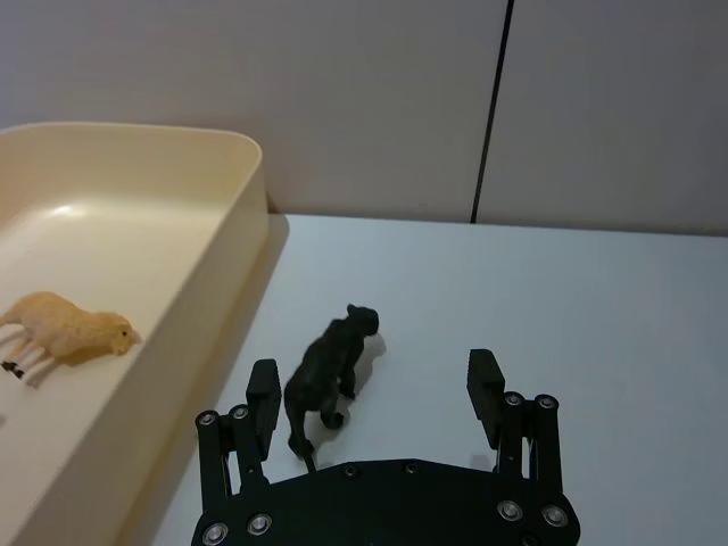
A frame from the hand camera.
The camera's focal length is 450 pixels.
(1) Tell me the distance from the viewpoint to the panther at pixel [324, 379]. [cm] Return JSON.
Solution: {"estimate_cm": 22.7}
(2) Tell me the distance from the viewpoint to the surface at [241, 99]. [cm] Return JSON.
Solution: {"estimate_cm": 34.9}
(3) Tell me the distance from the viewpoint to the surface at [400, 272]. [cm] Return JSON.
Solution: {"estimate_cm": 35.4}
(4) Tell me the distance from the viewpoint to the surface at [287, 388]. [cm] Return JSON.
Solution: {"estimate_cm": 22.6}
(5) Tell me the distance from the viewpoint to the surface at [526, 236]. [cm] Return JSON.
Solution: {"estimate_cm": 38.1}
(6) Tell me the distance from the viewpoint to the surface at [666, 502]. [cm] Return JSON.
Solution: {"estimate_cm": 22.5}
